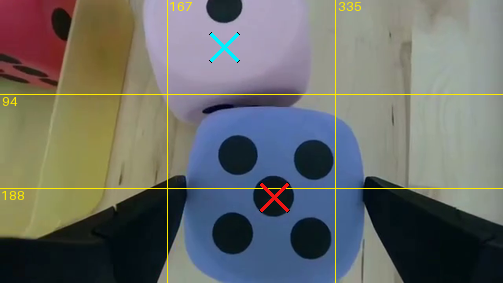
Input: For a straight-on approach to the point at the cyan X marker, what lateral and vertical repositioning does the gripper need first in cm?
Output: 2.4 centimeters to the left, 5.5 centimeters up.
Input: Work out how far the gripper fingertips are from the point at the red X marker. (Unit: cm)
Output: Approx. 0.5 centimeters.
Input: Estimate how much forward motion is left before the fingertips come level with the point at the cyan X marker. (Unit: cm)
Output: Approx. 2.9 centimeters.
